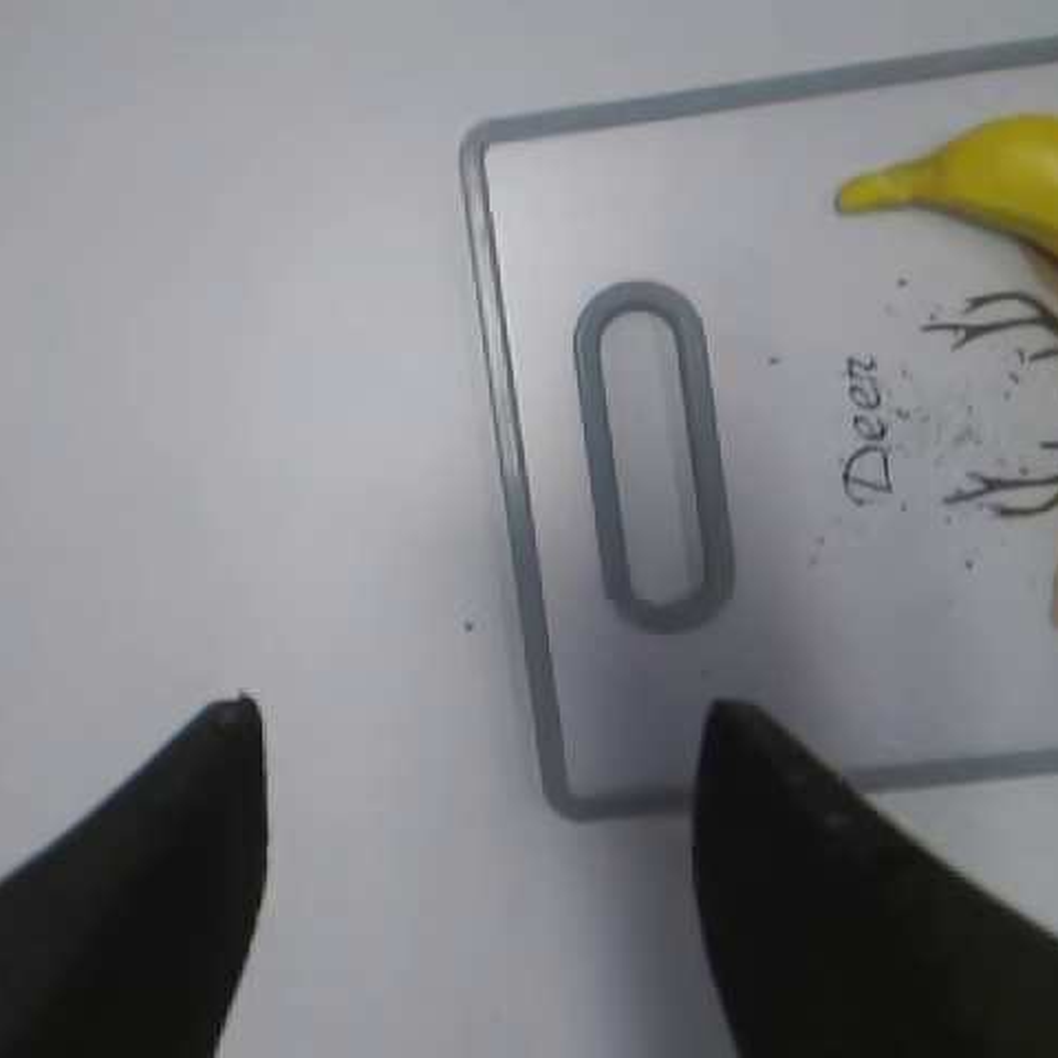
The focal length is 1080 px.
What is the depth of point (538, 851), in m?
0.355
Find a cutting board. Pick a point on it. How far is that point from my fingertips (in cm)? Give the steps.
Where the fingertips would meet: at (480, 787), depth ~ 12.0 cm
Cutting board: at (746, 424), depth ~ 33.7 cm
Ahead = object depth - fingertip depth = 33.7 - 12.0 = 21.7 cm
Right of the fingertips ~ 8.7 cm
Down from the fingertips ~ -5.5 cm
Distance = sqrt(ahead**2 + right**2 + down**2) = sqrt(21.7**2 + 8.7**2 + (-5.5)**2) = 24.0 cm
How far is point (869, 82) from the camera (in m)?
0.328
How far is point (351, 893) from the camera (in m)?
0.361
